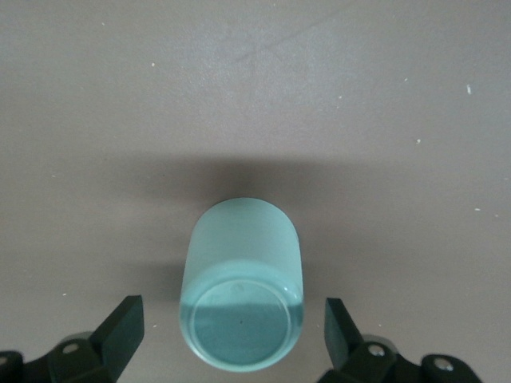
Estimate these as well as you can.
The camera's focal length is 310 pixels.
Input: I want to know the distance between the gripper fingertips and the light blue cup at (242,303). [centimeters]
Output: 3.6cm.
